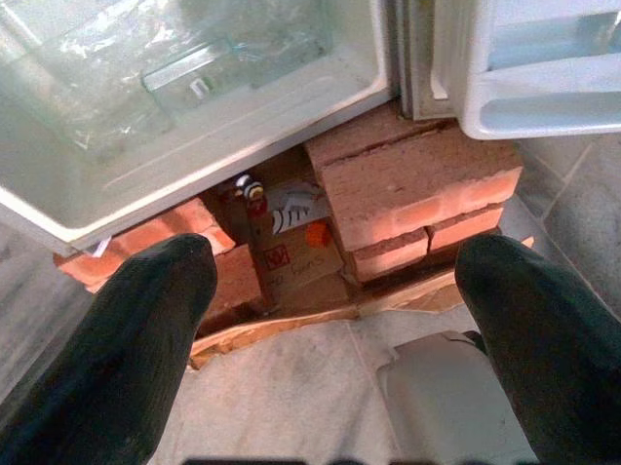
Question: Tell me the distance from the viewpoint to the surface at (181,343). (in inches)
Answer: 3.2

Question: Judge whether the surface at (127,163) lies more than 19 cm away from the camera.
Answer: Yep.

